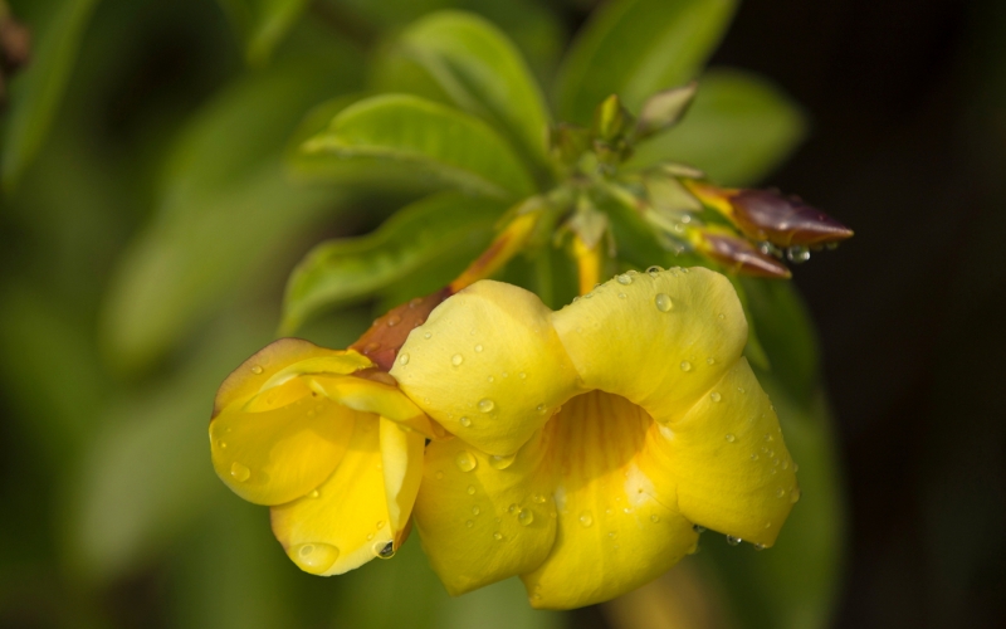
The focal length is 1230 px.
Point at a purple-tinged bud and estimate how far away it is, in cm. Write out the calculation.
Pixel: (784, 220)
Edges: (731, 206), (849, 237)
Apparent size = sqrt((849 - 731)^2 + (237 - 206)^2) = 122 px
True size ≈ 1.8 cm
Distance = focal length * true size / apparent size = 1230 * 1.8 / 122 = 18.1 cm
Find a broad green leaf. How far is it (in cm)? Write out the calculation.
Pixel: (218, 214)
Edges: (122, 365), (313, 63)
Apparent size = sqrt((313 - 122)^2 + (365 - 63)^2) = 357 px
True size ≈ 8.3 cm
Distance = focal length * true size / apparent size = 1230 * 8.3 / 357 = 28.6 cm
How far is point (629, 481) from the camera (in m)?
0.176
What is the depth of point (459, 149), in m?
0.215
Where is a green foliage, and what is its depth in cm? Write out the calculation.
Pixel: (387, 253)
Edges: (284, 301), (498, 203)
Apparent size = sqrt((498 - 284)^2 + (301 - 203)^2) = 235 px
True size ≈ 4.2 cm
Distance = focal length * true size / apparent size = 1230 * 4.2 / 235 = 22.0 cm
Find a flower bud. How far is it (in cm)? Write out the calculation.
Pixel: (740, 256)
Edges: (694, 238), (791, 276)
Apparent size = sqrt((791 - 694)^2 + (276 - 238)^2) = 104 px
True size ≈ 1.6 cm
Distance = focal length * true size / apparent size = 1230 * 1.6 / 104 = 18.9 cm
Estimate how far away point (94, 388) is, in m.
0.368
